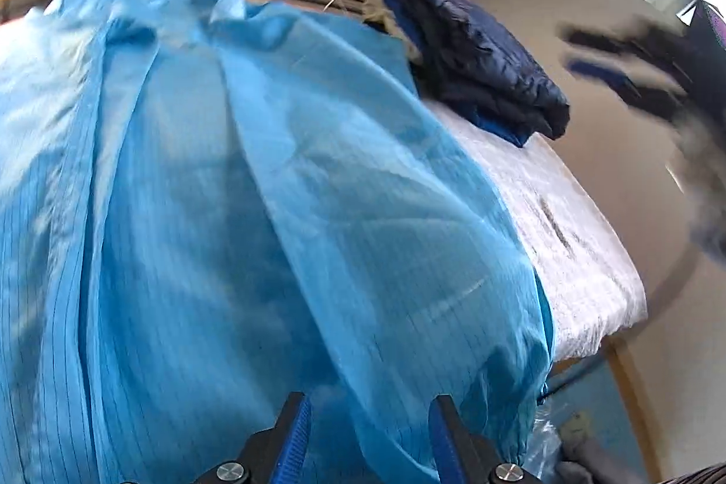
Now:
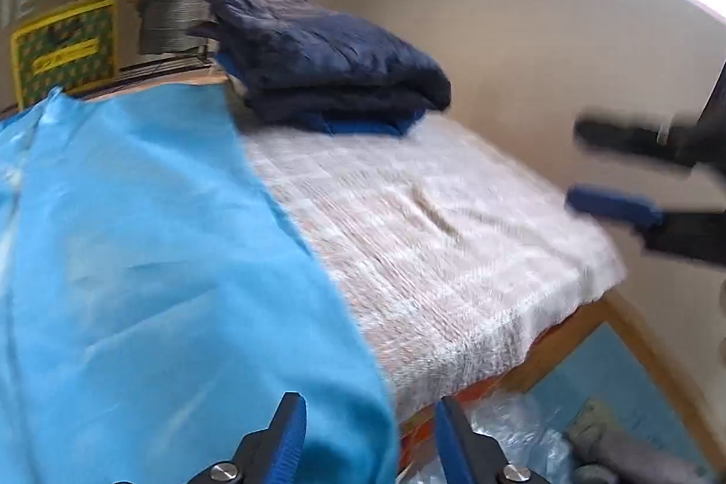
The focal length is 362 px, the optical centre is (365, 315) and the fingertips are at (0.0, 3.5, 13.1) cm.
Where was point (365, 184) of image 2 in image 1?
[512, 184]
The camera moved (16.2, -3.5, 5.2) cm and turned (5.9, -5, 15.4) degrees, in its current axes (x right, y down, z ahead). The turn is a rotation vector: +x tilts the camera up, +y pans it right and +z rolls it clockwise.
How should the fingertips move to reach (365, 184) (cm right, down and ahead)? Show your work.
In image 1: (512, 184)
Lens distortion: too large to triangulate
Depth by eye ≈ 32.3 cm
Right of the camera ≈ -0.1 cm
Down from the camera ≈ -12.3 cm
Offset = (right, down, depth) − fingertips = (-0.1, -12.3, 32.3) − (0.0, 3.5, 13.1) = (-0.1, -15.8, 19.2) cm
Between the fingers? no
